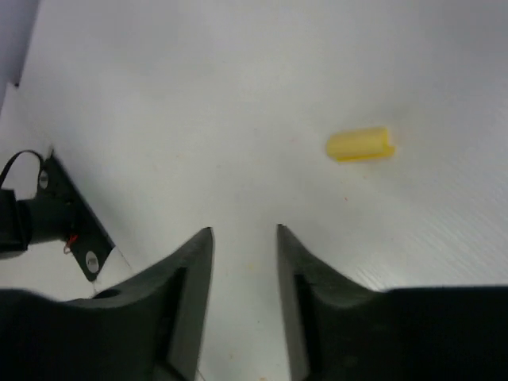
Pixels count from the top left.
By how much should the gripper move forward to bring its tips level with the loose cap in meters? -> 0.083
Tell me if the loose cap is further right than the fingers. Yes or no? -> Yes
